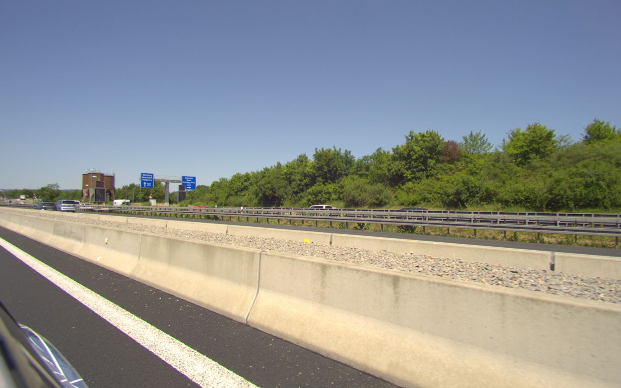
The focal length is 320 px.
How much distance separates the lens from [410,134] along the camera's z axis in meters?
50.7

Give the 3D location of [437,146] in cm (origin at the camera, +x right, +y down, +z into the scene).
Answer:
(1922, -663, 4713)

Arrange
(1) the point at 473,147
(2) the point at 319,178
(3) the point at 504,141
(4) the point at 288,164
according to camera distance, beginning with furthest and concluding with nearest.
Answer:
(4) the point at 288,164, (2) the point at 319,178, (1) the point at 473,147, (3) the point at 504,141

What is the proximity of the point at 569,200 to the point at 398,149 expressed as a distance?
2363 cm

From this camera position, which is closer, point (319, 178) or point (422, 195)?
point (422, 195)

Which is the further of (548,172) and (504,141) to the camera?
(504,141)

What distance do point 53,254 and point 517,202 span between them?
4061 centimetres

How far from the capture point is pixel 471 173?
41633 millimetres

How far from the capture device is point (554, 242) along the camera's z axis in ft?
49.0

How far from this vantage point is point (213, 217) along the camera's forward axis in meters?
32.3

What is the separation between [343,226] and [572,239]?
486 inches

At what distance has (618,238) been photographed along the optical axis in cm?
1443

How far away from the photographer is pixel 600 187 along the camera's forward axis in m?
30.5

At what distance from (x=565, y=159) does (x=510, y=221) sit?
974 inches

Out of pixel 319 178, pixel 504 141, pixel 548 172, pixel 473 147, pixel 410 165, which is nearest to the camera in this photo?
pixel 548 172

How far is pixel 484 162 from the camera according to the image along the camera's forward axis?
41.3 m

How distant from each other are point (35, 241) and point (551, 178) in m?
43.4

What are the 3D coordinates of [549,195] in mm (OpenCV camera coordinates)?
(24646, 237, 32643)

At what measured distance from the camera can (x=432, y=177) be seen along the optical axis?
46.5 meters

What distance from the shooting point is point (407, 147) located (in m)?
50.9

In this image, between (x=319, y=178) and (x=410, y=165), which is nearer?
(x=410, y=165)

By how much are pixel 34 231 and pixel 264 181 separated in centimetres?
6128

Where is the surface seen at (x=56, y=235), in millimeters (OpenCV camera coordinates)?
(-8070, 1336, 10450)
